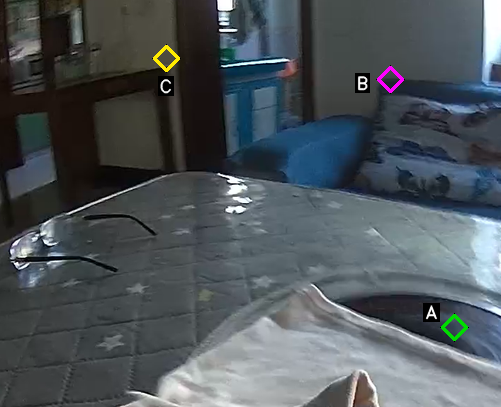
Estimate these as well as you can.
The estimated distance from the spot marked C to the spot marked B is 1.3 m.
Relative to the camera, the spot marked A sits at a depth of 0.4 m.
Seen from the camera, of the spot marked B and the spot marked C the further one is the spot marked C.
